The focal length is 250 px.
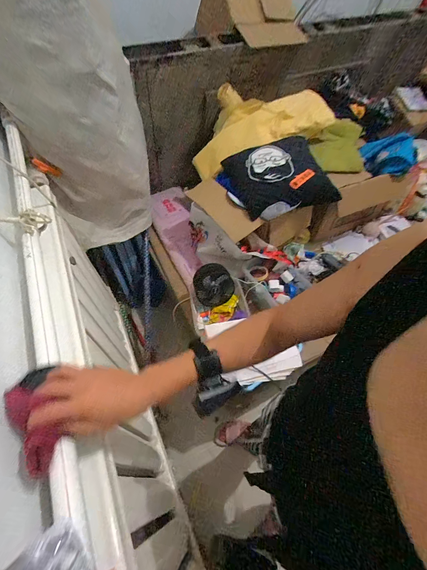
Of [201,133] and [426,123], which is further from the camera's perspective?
[426,123]

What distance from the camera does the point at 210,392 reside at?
0.365 metres

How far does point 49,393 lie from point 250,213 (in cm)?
90.9

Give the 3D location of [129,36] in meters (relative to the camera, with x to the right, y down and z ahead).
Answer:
(-0.344, -1.021, 1.044)

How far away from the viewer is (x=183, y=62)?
1.111 metres

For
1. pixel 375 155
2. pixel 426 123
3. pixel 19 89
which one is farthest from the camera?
pixel 426 123

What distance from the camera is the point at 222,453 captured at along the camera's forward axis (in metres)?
1.152

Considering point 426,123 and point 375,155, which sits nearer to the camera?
point 375,155

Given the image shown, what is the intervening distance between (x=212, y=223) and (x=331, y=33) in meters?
1.348

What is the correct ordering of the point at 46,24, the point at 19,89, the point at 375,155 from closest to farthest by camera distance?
the point at 46,24, the point at 19,89, the point at 375,155

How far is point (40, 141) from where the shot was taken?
82.2 centimetres

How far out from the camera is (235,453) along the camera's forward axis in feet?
3.790

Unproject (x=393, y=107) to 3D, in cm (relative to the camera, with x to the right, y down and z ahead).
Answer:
(109.7, -107.9, 155.0)

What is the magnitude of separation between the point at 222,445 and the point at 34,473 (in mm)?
1025

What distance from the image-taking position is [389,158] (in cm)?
121.9

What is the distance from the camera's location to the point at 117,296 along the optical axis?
152.3cm

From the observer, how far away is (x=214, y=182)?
44.41 inches

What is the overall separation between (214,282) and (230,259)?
0.131 meters

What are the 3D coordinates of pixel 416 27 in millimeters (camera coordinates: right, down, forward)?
(1294, -1642, 1623)

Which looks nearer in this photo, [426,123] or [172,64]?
[172,64]

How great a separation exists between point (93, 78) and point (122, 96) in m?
0.210

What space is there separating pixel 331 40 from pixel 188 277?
1.631 metres

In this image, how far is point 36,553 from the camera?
0.184 meters
